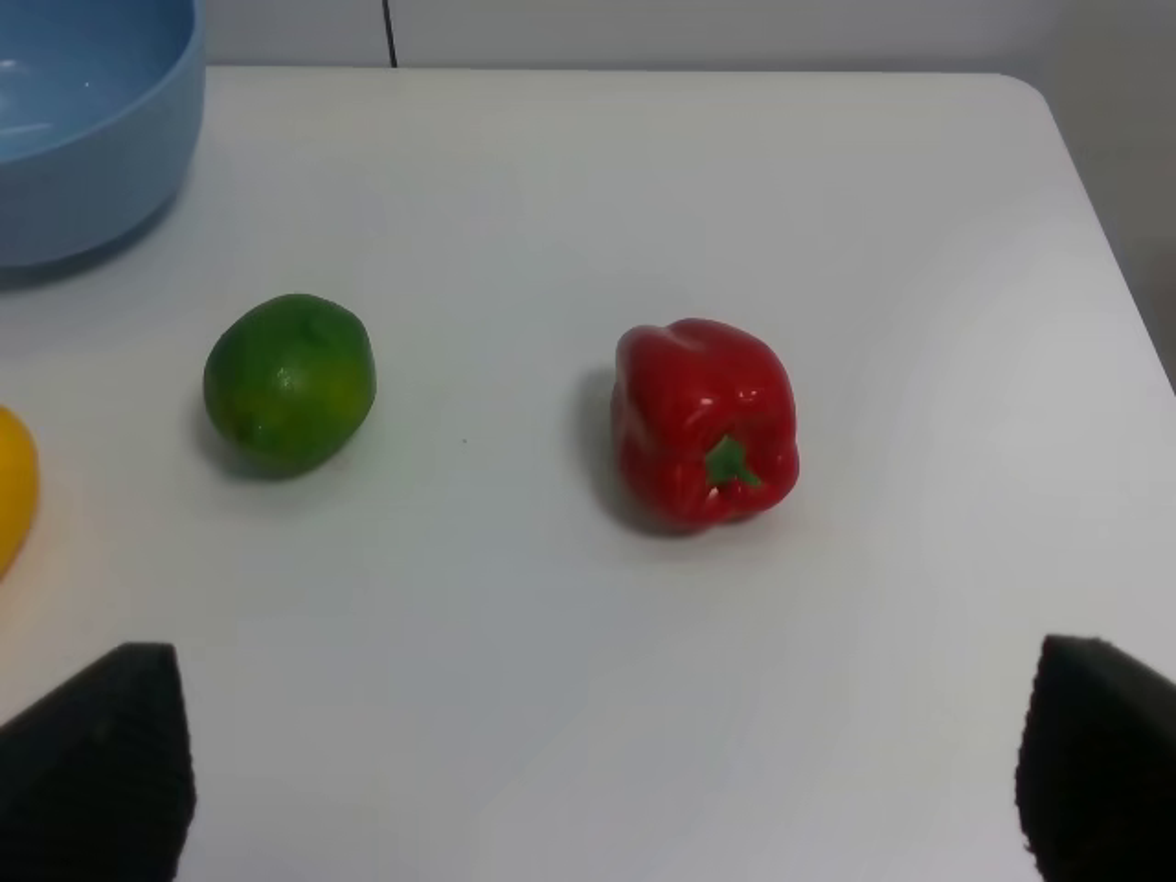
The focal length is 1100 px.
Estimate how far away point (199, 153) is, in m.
0.63
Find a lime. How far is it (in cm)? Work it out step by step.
Pixel: (291, 368)
Edges: (230, 443), (356, 317)
Size in the image = sqrt((356 - 230)^2 + (443 - 317)^2) = 178 px
Physical size ≈ 7.5 cm
Depth = focal length * physical size / size in the image = 1100 * 7.5 / 178 = 46.3 cm
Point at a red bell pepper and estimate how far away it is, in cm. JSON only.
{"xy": [704, 408], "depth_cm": 42.8}
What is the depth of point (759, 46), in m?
0.67
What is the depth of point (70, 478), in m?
0.48
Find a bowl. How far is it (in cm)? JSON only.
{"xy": [100, 74], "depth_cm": 60.3}
